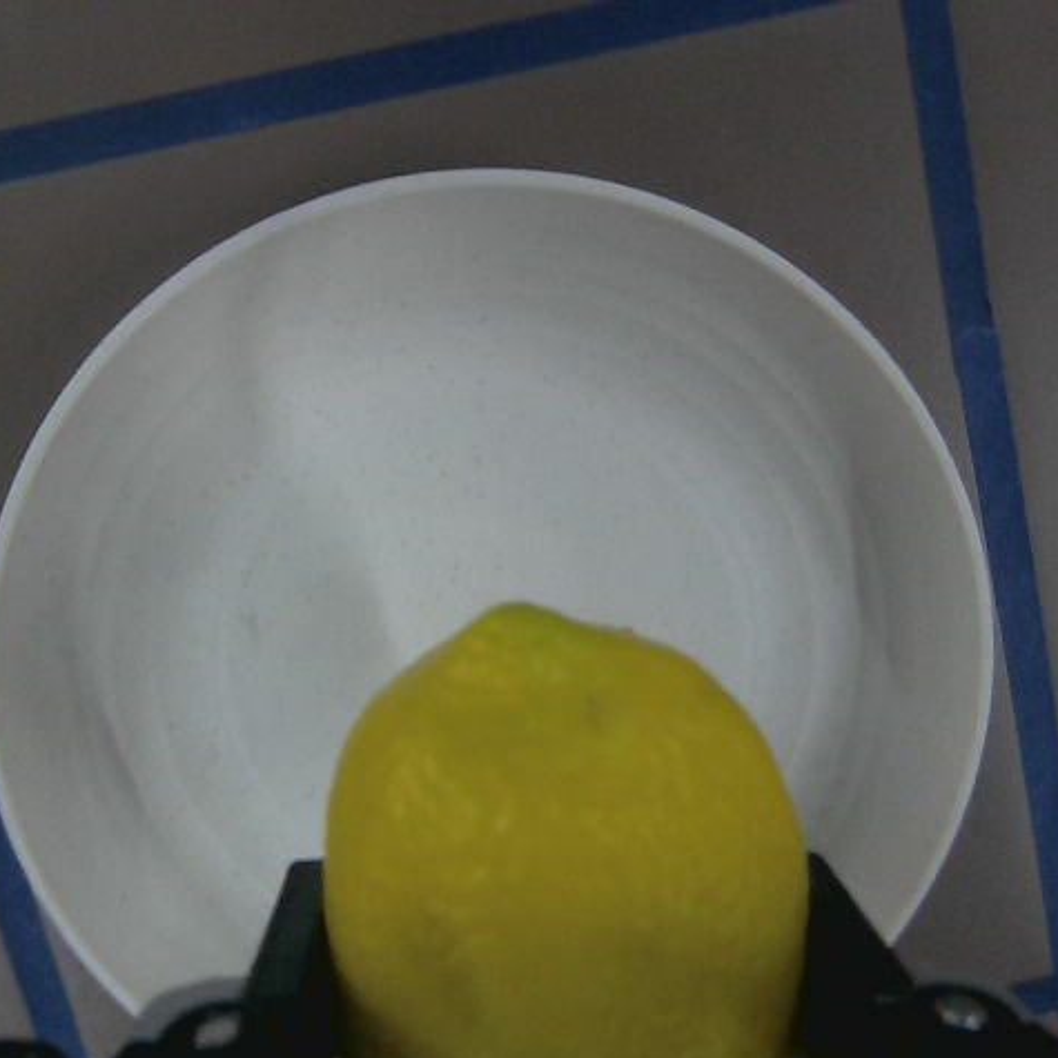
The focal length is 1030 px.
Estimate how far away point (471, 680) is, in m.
0.14
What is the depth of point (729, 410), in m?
0.21
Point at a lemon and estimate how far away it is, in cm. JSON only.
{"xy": [569, 863], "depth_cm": 12.5}
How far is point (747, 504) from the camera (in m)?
0.22
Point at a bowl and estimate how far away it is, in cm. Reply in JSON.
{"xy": [444, 395], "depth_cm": 21.3}
